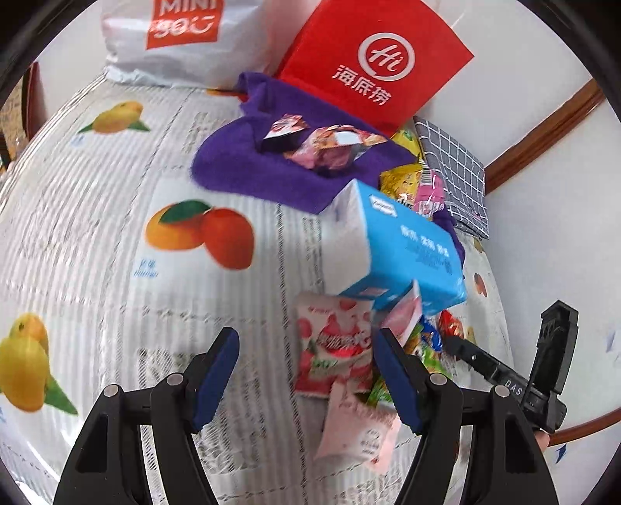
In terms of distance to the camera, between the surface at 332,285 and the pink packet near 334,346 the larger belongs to the surface at 332,285.
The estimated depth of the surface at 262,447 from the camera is 11.6 cm.
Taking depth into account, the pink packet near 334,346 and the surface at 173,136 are 23.3 cm apart.
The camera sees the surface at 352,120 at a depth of 31.9 cm.
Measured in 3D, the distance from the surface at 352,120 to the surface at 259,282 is 30.7 cm.
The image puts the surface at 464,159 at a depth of 47.1 cm.
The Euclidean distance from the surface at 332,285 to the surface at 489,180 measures 75.7 cm.
